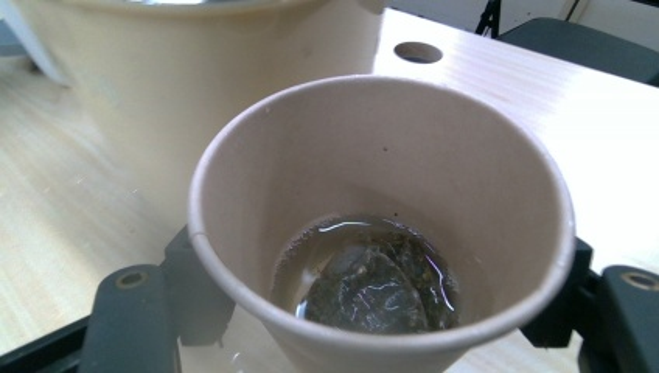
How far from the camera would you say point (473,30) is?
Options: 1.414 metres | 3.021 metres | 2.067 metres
1.414 metres
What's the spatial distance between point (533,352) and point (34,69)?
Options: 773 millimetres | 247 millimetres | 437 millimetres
437 millimetres
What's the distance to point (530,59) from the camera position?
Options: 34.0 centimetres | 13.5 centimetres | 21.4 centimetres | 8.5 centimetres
34.0 centimetres
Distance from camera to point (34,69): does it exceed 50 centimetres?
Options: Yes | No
No
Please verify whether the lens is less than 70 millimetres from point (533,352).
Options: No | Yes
No
